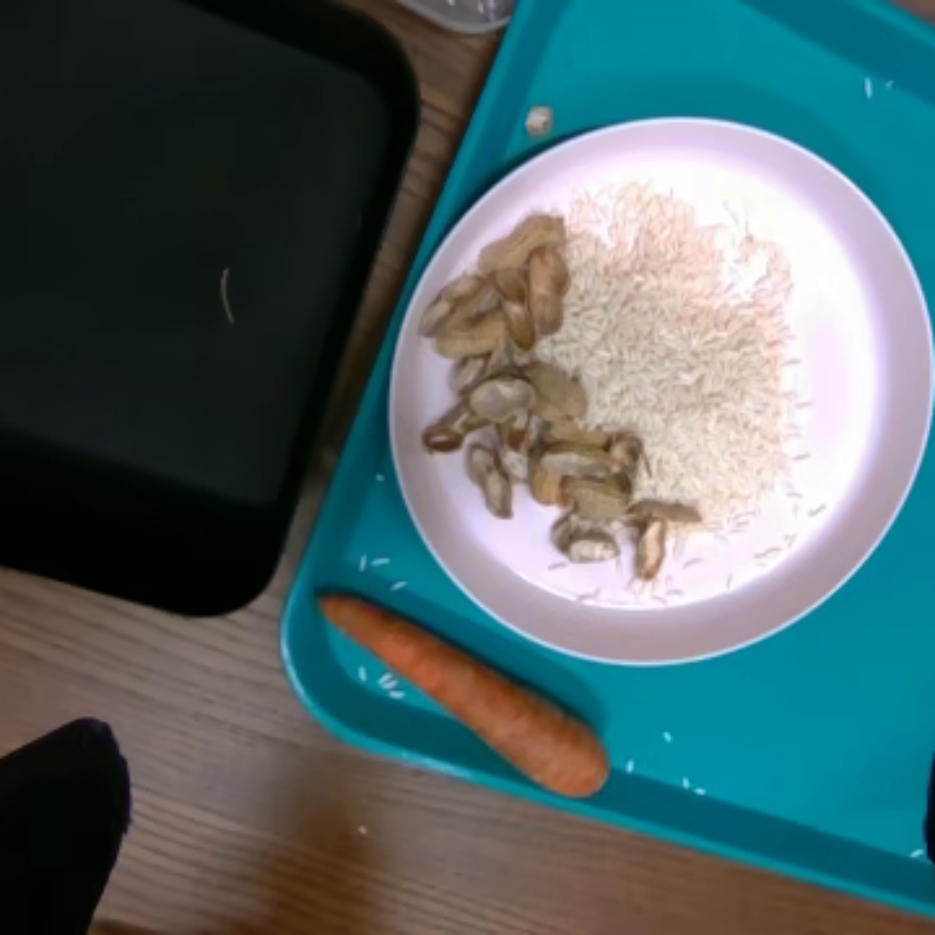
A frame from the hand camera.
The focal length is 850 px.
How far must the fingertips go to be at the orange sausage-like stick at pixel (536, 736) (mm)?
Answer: From the fingertips, the distance to the orange sausage-like stick at pixel (536, 736) comes to 221mm.
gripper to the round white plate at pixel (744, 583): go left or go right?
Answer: To line up with the round white plate, the gripper must shift right.
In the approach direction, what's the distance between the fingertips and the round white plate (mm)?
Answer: Ignoring sideways offset, the round white plate is ahead of the fingertips along the gripper's pointing direction by 200mm.
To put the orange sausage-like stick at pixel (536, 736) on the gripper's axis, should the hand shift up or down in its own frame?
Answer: To aim directly at the orange sausage-like stick at pixel (536, 736), the end effector must shift, in its own frame, down.
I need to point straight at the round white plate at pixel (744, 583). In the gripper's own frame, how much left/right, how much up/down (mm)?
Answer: To center the round white plate at pixel (744, 583) on the tool axis, the gripper moves 82mm right and 108mm down.
